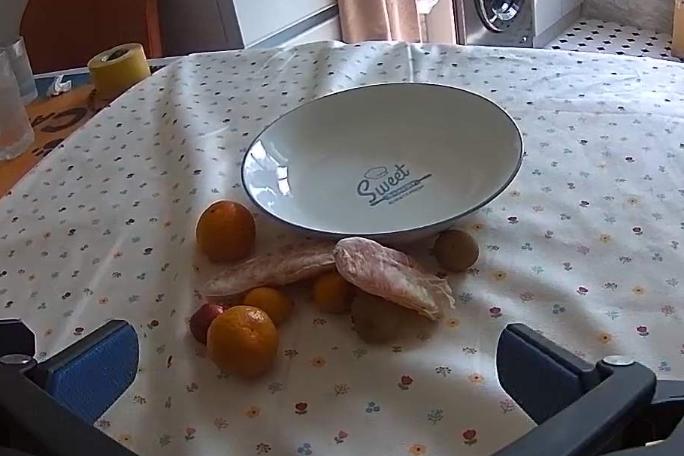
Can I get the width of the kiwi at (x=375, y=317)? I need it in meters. It measures about 0.029 m.
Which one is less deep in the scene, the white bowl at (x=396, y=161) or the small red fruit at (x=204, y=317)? That's the small red fruit.
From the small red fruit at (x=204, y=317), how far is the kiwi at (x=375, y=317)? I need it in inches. Estimated: 3.9 in.
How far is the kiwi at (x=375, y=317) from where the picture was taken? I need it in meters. Somewhere near 0.307 m.
